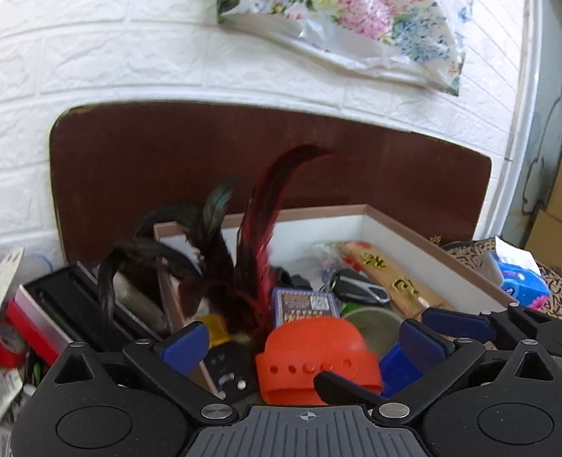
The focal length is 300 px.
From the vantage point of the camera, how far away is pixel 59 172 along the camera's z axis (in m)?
0.250

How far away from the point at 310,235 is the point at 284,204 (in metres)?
0.053

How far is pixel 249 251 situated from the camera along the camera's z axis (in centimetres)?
24.0

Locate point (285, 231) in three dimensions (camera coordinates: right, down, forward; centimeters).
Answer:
(0.6, 0.3, 37.7)

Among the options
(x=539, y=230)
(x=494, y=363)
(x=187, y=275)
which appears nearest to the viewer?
(x=494, y=363)

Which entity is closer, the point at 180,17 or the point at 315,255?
the point at 180,17

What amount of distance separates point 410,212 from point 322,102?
26.9 cm

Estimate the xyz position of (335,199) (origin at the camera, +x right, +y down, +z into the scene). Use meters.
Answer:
(0.077, -0.041, 0.427)

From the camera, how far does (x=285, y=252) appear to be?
1.263 feet

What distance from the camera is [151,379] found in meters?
0.071

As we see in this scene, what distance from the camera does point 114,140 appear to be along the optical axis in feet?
0.879

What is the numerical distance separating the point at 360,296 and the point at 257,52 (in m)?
0.297

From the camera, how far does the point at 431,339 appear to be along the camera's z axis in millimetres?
97

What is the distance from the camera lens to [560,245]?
35.42 inches

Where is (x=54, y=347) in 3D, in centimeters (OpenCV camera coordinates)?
(-16.9, 8.2, 16.3)

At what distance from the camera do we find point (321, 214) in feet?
1.301

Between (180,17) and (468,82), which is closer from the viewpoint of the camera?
(180,17)

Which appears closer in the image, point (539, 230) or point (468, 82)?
point (468, 82)

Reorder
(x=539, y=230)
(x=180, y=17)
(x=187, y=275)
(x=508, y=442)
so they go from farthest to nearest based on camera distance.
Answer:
(x=539, y=230) → (x=180, y=17) → (x=187, y=275) → (x=508, y=442)

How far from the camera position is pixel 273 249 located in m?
0.377

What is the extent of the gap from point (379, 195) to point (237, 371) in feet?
1.181

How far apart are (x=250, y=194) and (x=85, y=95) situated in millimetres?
230

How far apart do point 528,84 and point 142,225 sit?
106.3 cm
